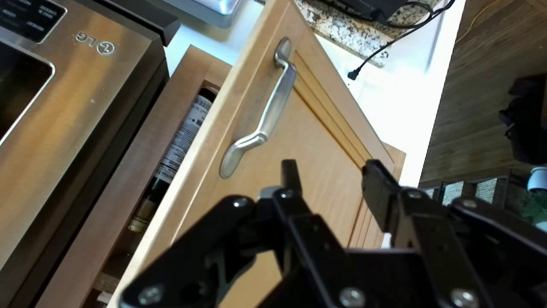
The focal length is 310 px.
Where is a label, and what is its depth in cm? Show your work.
Position in the image: (186, 133)
Endpoints: (161, 179), (205, 98)
Span in the image = sqrt((205 - 161)^2 + (179 - 98)^2) = 92 px
True span: about 14.0 cm
Depth = focal length * true span / span in the image = 310 * 14.0 / 92 = 47.2 cm
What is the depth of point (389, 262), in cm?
9.2
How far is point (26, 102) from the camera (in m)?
0.30
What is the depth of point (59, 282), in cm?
36.2
